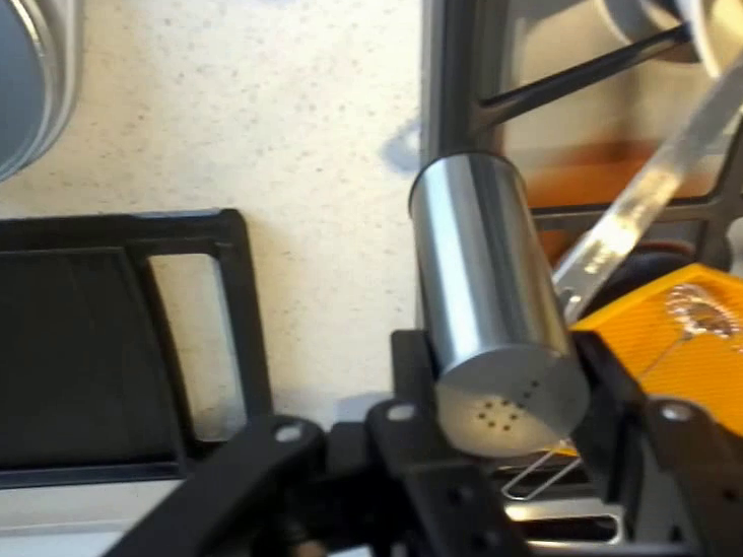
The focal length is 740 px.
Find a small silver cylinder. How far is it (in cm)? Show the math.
Location: (476, 264)
Edge pixels: (423, 314), (555, 295)
Size in pixels = sqrt((555 - 423)^2 + (314 - 295)^2) = 133 px
Actual size ≈ 2.8 cm
Depth = focal length * actual size / size in pixels = 740 * 2.8 / 133 = 15.6 cm
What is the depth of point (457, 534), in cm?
9.0
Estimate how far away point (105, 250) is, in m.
0.422
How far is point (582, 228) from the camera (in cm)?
41.4
